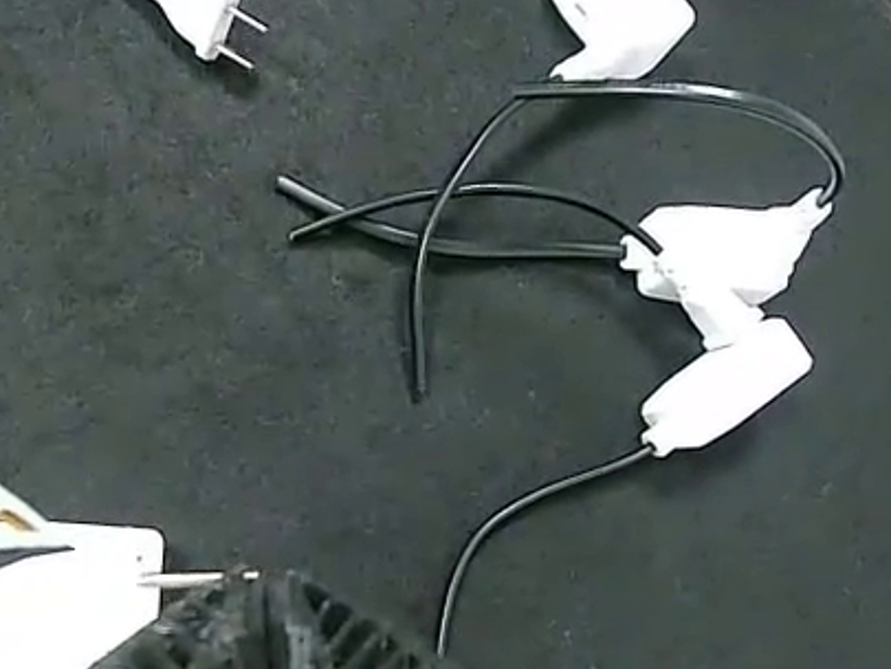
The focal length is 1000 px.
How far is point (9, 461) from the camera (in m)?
0.293
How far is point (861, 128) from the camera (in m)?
0.401
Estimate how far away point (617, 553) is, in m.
0.337
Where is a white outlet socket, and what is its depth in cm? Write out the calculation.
Position in the image: (621, 3)
Endpoints: (562, 15), (696, 15)
Size in the image = 696 − 562 = 134 px
True size ≈ 4.7 cm
Distance = focal length × true size / size in the image = 1000 × 4.7 / 134 = 35.1 cm
